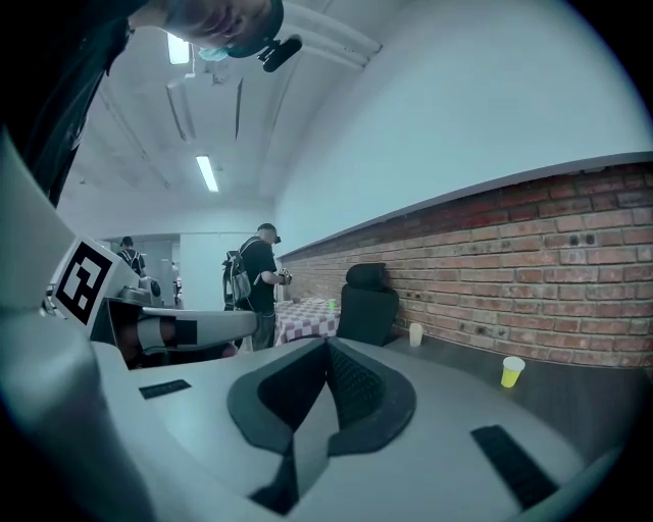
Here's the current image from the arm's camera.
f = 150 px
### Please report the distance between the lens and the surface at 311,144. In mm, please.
1548 millimetres

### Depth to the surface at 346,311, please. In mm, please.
1052 millimetres

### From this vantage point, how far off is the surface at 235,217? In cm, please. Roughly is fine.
328 centimetres

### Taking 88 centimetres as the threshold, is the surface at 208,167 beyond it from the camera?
Yes

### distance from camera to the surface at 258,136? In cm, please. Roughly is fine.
174 centimetres

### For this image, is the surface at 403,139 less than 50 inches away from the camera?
Yes

